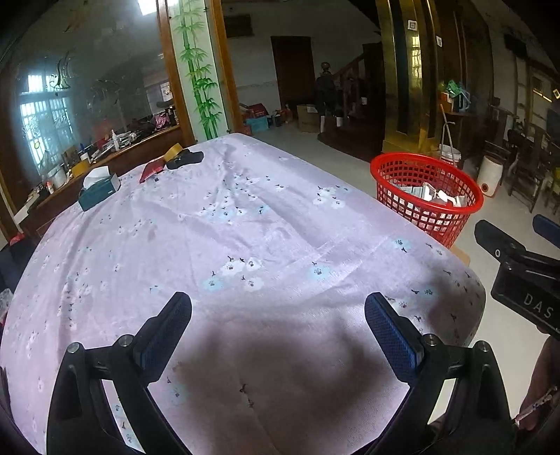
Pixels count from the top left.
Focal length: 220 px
Q: Guess how far pixel (234, 394) is from the lens. Answer in a sentence.
A: From the lens, pixel (234, 394) is about 12.3 centimeters away.
Q: From this vantage point, how far off is pixel (352, 244)? Answer in a sentence.
A: From the viewpoint of this photo, pixel (352, 244) is 22.3 centimeters away.
Q: Distance of pixel (234, 394) relative to pixel (301, 51)? Answer in a sentence.
A: A straight line from pixel (301, 51) to pixel (234, 394) would be 539.9 centimeters long.
Q: Estimate the camera's range to pixel (162, 159). Answer in a sentence.
A: The distance between the camera and pixel (162, 159) comes out to 61.7 centimeters.
Q: Give an estimate of the distance between pixel (265, 87) and pixel (232, 299). Answer in a sentence.
A: The segment joining pixel (265, 87) and pixel (232, 299) has a length of 481.0 centimeters.
